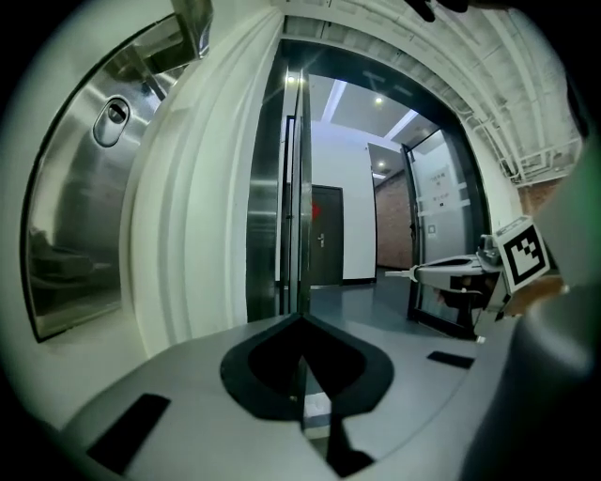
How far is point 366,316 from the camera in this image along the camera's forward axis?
61.51 inches

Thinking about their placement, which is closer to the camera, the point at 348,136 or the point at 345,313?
the point at 345,313

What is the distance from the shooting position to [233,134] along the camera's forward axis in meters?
0.16

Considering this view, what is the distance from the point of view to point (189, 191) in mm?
109

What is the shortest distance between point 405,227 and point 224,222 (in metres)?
4.54

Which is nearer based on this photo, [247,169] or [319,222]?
[247,169]

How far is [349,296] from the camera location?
7.573ft

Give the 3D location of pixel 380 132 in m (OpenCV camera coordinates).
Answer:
(2.536, -3.358, 3.353)

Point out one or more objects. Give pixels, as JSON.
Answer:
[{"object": "oval keyhole", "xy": [114, 116]}]

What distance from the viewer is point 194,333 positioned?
108 mm

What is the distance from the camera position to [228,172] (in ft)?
0.54

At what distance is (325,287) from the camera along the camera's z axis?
296.1cm

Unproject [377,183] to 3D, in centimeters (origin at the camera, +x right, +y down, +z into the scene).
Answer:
(262.6, -194.7, 417.7)

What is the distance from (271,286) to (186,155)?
0.34 meters

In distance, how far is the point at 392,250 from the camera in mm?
3752

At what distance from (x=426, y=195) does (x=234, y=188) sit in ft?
6.17

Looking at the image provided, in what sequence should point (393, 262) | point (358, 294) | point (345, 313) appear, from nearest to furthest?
point (345, 313) → point (358, 294) → point (393, 262)

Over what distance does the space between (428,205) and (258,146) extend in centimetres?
175.3
